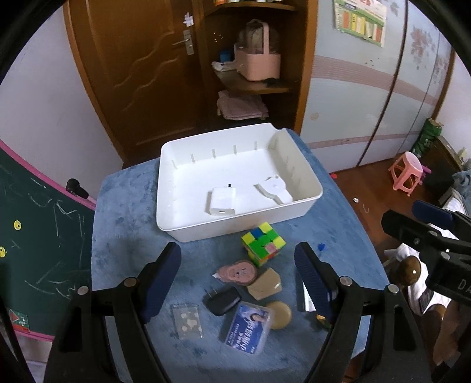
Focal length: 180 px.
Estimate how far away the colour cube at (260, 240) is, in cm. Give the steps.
Physical span ≈ 5.8 cm
Endpoints: (252, 229), (272, 256)
Span in the image = sqrt((272 - 252)^2 + (256 - 229)^2) = 34 px
Depth = focal length * physical span / span in the image = 180 * 5.8 / 34 = 30.7 cm
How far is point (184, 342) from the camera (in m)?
0.24
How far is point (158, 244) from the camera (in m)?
0.35
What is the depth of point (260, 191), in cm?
42.0
